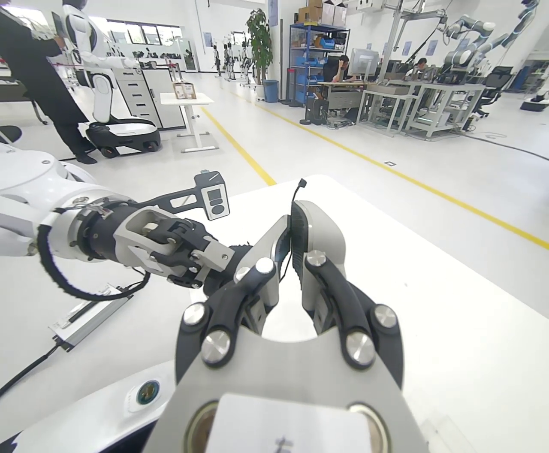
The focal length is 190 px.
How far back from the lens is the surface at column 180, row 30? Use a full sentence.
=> Seen from the camera, the surface at column 180, row 30 lies at a depth of 5188 millimetres.
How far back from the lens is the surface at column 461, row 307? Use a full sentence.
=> Seen from the camera, the surface at column 461, row 307 lies at a depth of 391 millimetres.
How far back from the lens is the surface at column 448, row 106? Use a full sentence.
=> Seen from the camera, the surface at column 448, row 106 lies at a depth of 3476 millimetres.
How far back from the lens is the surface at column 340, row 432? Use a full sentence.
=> Seen from the camera, the surface at column 340, row 432 lies at a depth of 42 millimetres.
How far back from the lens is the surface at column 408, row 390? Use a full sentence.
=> Seen from the camera, the surface at column 408, row 390 lies at a depth of 289 millimetres.
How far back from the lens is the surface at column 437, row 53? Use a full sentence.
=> Seen from the camera, the surface at column 437, row 53 lies at a depth of 3630 millimetres.
